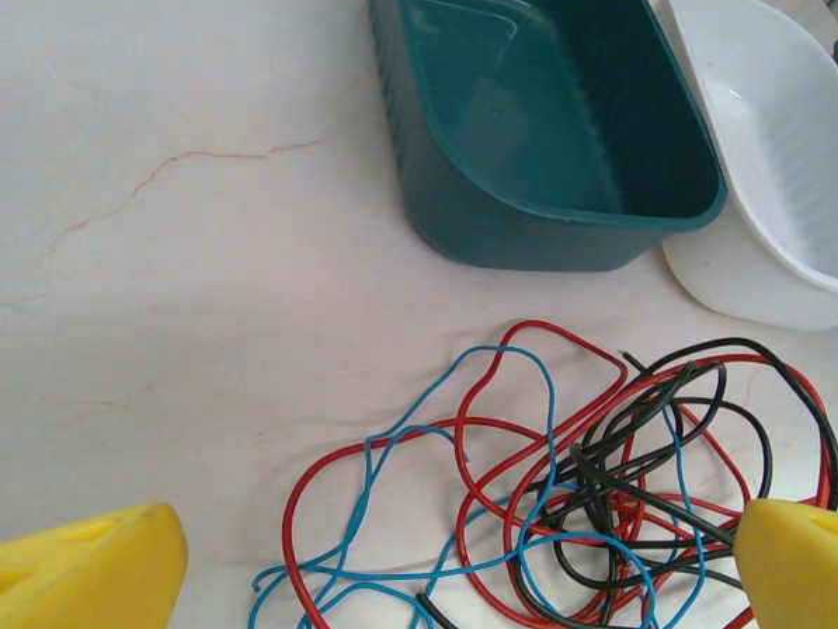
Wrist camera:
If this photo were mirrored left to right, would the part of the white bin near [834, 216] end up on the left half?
yes

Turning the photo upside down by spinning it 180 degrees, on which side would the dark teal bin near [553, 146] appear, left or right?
left

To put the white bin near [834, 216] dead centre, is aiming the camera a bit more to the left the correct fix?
no

